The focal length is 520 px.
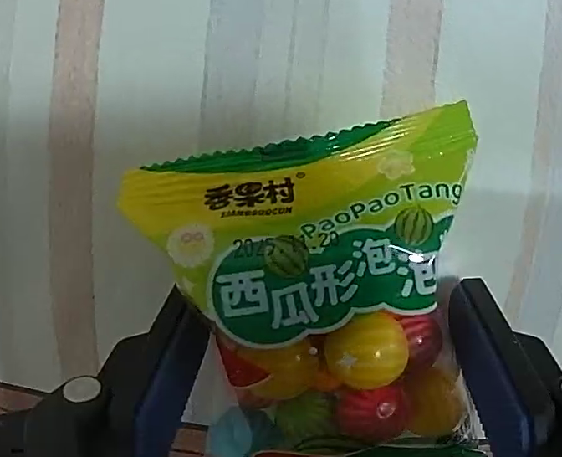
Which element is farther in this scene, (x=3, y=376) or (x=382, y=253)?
(x=3, y=376)

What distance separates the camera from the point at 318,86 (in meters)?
0.105

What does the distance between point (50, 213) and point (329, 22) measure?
7.8 cm

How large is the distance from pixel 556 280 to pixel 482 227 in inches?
1.05

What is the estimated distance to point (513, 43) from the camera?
10.0cm

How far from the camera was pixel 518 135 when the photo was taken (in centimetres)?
10.6

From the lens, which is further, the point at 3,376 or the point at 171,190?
the point at 3,376

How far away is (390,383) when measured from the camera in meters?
0.098

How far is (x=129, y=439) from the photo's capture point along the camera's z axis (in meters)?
0.072

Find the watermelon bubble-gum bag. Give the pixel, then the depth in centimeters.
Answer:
(324, 296), 9.3 centimeters

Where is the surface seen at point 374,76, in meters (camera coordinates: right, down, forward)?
(0.020, -0.032, 0.104)

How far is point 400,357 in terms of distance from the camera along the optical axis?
96 mm

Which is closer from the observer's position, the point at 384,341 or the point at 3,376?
the point at 384,341

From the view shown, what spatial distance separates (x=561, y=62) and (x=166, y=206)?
0.300ft

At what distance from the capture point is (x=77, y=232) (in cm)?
11.7

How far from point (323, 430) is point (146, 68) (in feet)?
0.278

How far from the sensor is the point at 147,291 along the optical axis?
120mm

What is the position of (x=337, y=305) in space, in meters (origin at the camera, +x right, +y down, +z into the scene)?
(0.010, 0.014, 0.094)
